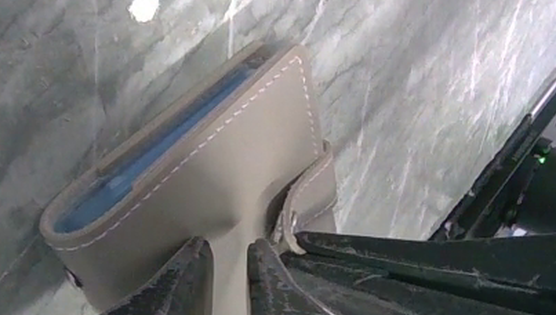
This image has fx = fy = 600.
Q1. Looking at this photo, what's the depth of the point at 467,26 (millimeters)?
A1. Approx. 271 mm

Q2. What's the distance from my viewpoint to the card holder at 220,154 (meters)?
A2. Approx. 0.139 m

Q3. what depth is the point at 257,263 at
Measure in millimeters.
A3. Approx. 123 mm

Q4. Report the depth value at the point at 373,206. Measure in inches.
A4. Approx. 10.4 in

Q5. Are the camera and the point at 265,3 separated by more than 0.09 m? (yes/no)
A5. Yes

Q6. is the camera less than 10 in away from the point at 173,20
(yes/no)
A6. Yes

